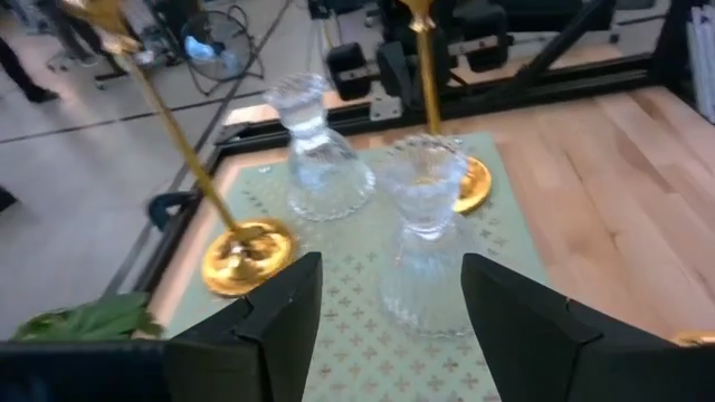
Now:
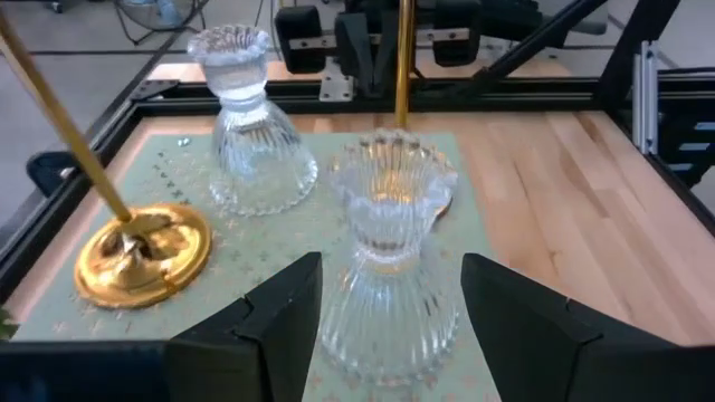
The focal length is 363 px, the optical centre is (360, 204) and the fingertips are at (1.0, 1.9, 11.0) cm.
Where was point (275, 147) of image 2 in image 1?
[337, 164]
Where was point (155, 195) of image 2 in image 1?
[249, 214]
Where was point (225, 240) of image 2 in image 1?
[306, 241]
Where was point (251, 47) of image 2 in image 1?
[311, 89]
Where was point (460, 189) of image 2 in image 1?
[497, 178]
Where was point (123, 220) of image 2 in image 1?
[232, 231]
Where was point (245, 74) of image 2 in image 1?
[308, 110]
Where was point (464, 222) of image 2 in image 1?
[502, 209]
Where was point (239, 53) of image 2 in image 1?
[303, 95]
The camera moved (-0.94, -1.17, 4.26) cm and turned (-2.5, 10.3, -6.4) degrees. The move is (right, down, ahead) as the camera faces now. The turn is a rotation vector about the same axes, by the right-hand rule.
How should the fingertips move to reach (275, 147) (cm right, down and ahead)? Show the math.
In image 1: (337, 164)
Lens distortion: small
With the camera's turn undone = (337, 164) rotated by (2.5, -10.3, 6.4) degrees = (276, 140)
Disparity in y = 140 - 147 = -7 px, too small to triangulate
Depth: about 20.9 cm
Right of the camera = (x - centre x) * depth / focal length = (275 - 360) * 20.9 / 363 = -4.9 cm
Down from the camera = (y - centre y) * depth / focal length = (147 - 204) * 20.9 / 363 = -3.3 cm
Offset = (right, down, depth) - fingertips = (-4.9, -3.3, 20.9) - (1.0, 1.9, 11.0) = (-5.9, -5.2, 9.9) cm
Between the fingers? no
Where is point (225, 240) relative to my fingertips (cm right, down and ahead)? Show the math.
In image 1: (306, 241)
Lens distortion: small
With the camera's turn undone = (306, 241) rotated by (2.5, -10.3, 6.4) degrees = (234, 216)
Disparity in y = 216 - 240 = -24 px
Pixels from centre = 216 - 204 = 12 px
Depth = (focal length * move down - pixels from centre * move ahead) / disparity = (363 * (-1.17) - 12 * 4.26) / (-24) = (-424.71 - 51.12) / (-24) = -475.83 / (-24) = 19.8 cm
Right of the camera = (x - centre x) * depth / focal length = (225 - 360) * 19.8 / 363 = -7.4 cm
Down from the camera = (y - centre y) * depth / focal length = (240 - 204) * 19.8 / 363 = 2.0 cm
Offset = (right, down, depth) - fingertips = (-7.4, 2.0, 19.8) - (1.0, 1.9, 11.0) = (-8.4, 0.1, 8.8) cm
Between the fingers? no
